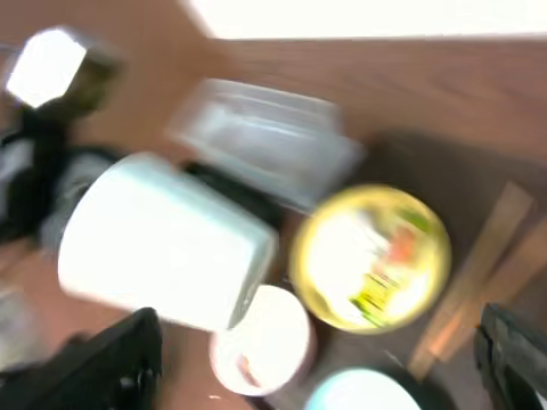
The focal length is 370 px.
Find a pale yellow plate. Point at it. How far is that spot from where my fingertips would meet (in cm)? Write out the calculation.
Where the fingertips would meet: at (311, 339), depth: about 9.5 cm
Pale yellow plate: at (362, 197), depth: about 49.3 cm
Ahead = object depth - fingertip depth = 49.3 - 9.5 = 39.8 cm
Right of the fingertips: about 6.8 cm
Down from the fingertips: about -4.3 cm
Distance = sqrt(ahead^2 + right^2 + down^2) = sqrt(39.8^2 + 6.8^2 + (-4.3)^2) = 40.6 cm
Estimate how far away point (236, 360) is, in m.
0.43
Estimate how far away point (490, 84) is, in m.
0.52
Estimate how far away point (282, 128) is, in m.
0.66
